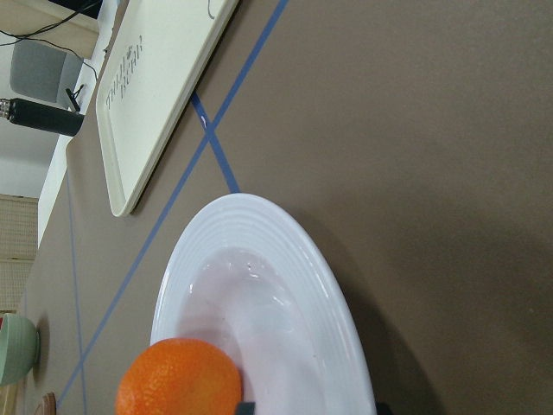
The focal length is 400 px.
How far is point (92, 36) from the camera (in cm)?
121.7
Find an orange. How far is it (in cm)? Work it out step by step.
Location: (183, 376)
Opposite edges: (123, 376), (239, 376)
Apparent size = 239 - 123 = 116 px
Actual size ~ 6.2 cm
Distance = focal length * actual size / apparent size = 400 * 6.2 / 116 = 21.4 cm
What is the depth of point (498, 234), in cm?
15.1
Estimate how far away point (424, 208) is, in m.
0.176
